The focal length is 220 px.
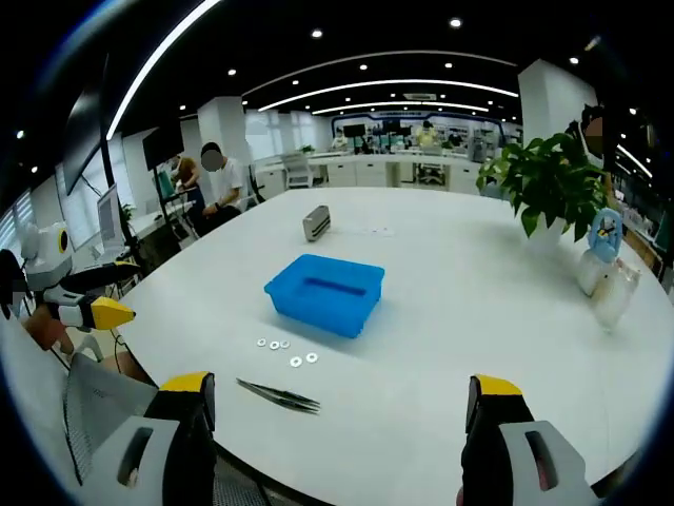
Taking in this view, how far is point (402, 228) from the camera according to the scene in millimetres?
607

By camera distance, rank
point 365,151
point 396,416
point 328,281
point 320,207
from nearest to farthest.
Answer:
1. point 396,416
2. point 328,281
3. point 320,207
4. point 365,151

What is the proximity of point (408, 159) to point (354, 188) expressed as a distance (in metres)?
1.696

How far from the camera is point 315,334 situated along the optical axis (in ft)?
1.054

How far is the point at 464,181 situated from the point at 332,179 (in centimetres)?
159.5

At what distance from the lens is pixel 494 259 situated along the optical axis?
0.427 m

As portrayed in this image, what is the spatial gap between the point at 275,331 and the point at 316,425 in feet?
0.551

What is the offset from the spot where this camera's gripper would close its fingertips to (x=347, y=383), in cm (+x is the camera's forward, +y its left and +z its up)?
(12.2, -0.5, -7.9)

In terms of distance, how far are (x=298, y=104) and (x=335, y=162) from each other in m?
3.795

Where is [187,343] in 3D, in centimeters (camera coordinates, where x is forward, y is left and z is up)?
(31.5, 27.1, -13.3)

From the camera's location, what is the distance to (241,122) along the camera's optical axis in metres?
2.972

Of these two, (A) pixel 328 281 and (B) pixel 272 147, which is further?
(B) pixel 272 147

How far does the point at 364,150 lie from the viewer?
14.838 ft

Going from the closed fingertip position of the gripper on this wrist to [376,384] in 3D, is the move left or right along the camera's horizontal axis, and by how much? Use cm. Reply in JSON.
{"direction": "right", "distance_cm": 4.0}

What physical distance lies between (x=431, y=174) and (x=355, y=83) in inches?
97.75

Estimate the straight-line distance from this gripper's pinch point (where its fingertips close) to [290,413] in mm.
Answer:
154

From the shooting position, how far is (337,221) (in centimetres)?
69.2

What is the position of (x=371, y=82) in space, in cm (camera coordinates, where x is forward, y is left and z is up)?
(322.9, -62.0, 366.6)

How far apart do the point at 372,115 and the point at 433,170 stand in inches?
98.66

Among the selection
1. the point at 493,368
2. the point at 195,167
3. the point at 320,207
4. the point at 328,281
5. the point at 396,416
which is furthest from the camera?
the point at 195,167

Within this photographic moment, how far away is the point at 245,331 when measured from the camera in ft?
1.106

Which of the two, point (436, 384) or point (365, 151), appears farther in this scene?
point (365, 151)

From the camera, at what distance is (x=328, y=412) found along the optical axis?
216mm

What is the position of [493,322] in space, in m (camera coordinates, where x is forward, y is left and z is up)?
(0.287, -0.245, -0.085)

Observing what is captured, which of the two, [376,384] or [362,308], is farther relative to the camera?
[362,308]

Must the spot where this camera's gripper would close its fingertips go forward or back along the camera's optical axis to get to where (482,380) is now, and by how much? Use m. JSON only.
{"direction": "back", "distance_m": 0.045}

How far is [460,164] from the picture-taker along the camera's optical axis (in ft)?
6.511
